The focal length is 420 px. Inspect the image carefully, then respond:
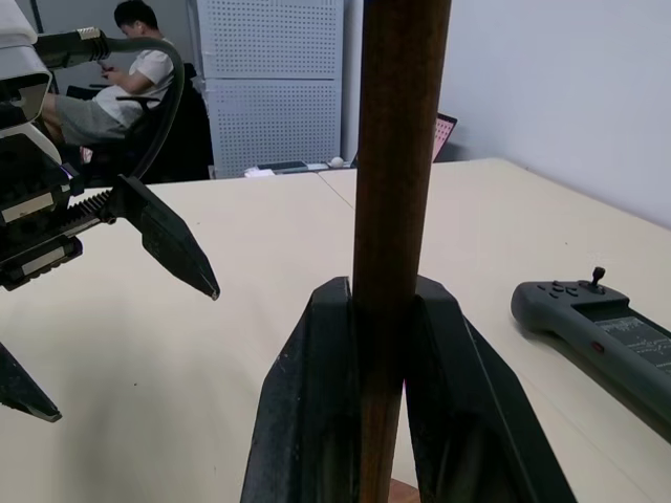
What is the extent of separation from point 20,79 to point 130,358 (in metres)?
0.200

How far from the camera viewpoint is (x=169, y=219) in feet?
0.588

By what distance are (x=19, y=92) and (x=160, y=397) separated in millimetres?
183

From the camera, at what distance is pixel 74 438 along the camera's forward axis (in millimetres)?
225

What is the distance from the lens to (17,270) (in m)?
0.169

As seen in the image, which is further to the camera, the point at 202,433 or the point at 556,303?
the point at 556,303

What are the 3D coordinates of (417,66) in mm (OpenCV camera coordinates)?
(14, -28, 62)

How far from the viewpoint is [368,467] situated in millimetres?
95

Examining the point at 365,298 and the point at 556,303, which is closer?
the point at 365,298

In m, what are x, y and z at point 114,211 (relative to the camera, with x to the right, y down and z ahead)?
(-0.100, -0.018, 0.191)

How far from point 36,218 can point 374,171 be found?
166 mm

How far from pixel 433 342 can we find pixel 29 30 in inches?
6.16

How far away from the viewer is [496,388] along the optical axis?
0.204 feet

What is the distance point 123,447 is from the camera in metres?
0.220

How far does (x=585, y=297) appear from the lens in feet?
1.029

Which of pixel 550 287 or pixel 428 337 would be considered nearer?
pixel 428 337

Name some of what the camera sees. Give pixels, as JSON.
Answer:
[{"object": "person", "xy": [128, 77]}]

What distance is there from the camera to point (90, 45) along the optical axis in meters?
0.159
